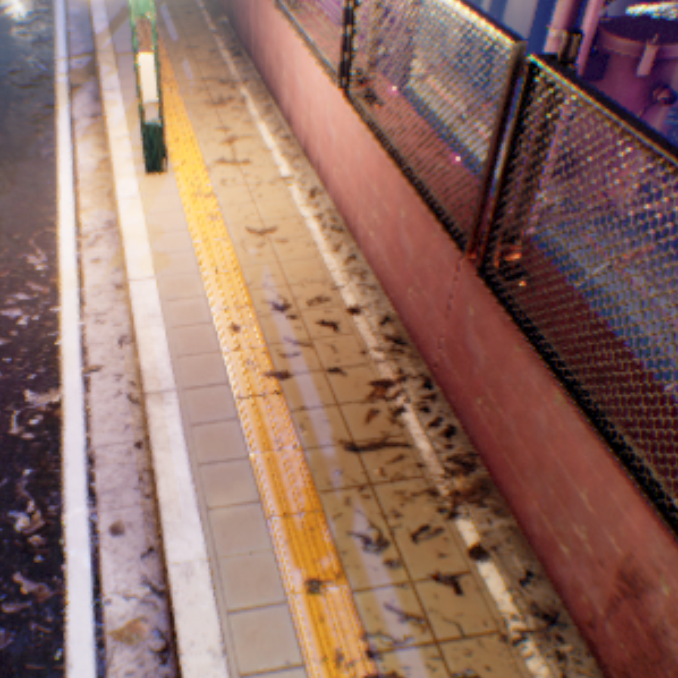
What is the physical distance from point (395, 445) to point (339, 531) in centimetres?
78

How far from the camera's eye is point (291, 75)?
776cm

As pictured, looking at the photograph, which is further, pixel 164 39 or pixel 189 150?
pixel 164 39

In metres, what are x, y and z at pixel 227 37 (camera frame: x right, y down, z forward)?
(-1.63, -4.22, 10.34)

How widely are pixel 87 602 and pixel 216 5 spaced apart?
10.1 metres

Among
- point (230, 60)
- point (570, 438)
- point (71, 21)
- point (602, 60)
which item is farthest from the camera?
point (71, 21)

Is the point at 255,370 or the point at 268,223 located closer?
the point at 255,370

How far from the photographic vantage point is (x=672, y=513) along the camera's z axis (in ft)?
9.88

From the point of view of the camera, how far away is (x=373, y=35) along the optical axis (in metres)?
5.36

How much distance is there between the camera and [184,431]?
4.60 meters

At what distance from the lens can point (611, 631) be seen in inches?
139

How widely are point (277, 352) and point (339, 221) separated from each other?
1850 millimetres

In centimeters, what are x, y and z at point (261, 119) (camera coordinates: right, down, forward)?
(-93, -248, 836)

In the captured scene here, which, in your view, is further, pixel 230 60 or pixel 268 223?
pixel 230 60

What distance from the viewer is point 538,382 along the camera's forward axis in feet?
12.7

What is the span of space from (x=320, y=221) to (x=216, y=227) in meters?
0.94

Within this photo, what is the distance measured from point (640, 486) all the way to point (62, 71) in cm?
942

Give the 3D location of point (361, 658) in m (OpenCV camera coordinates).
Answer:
(0.09, 1.58, 3.56)

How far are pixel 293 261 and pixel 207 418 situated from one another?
194 centimetres

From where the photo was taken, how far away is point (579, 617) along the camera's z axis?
3.76 metres

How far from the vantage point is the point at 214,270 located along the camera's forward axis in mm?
5992

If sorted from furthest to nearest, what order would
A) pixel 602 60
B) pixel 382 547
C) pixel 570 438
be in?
pixel 602 60 > pixel 382 547 > pixel 570 438

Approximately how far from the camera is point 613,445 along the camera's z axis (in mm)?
3303
